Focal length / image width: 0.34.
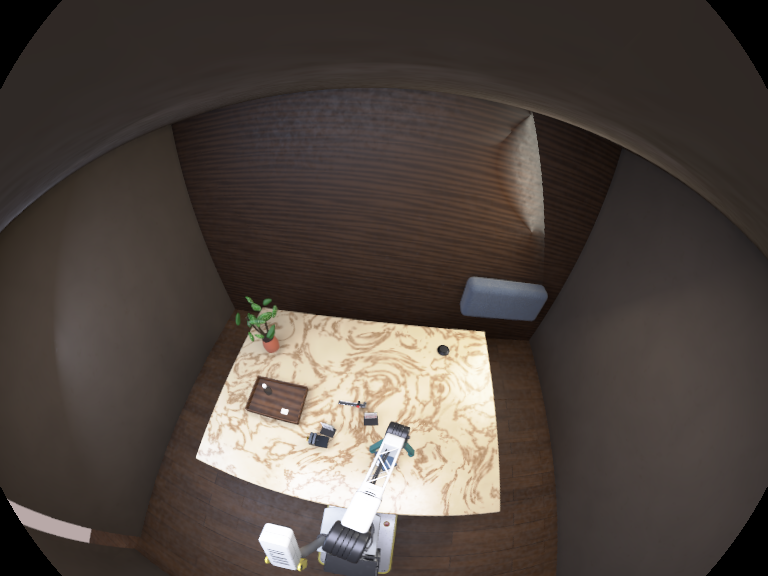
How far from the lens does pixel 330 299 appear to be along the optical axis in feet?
9.119

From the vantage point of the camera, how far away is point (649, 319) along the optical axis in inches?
42.56

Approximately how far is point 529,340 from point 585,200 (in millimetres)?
1888

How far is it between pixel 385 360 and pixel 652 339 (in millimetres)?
1956

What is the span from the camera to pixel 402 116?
1489mm

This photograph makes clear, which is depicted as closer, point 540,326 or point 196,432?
point 196,432

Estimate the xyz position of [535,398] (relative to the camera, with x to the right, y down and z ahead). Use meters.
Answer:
(1.650, 1.203, 2.328)

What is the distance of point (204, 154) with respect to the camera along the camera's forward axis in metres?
1.720

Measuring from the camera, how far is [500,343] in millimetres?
2889

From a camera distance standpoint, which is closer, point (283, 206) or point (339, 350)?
point (339, 350)

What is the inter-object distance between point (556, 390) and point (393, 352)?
177.9cm

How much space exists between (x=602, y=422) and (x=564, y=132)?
7.266ft

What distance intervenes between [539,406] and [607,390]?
3.268 feet

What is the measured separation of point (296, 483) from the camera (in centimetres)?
118.7

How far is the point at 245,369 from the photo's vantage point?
1.742m

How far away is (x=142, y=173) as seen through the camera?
135.5 cm

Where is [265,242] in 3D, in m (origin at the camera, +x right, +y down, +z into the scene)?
(-1.158, -0.445, 2.341)

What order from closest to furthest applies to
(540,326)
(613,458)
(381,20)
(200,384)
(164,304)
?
(381,20)
(613,458)
(164,304)
(200,384)
(540,326)

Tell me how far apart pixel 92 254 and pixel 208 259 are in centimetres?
150.0

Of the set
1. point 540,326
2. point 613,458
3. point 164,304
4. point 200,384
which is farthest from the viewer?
point 540,326

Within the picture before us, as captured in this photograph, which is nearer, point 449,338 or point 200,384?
point 449,338

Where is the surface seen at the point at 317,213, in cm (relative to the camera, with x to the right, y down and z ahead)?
(-55.9, -62.6, 208.2)

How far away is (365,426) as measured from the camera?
1504 mm
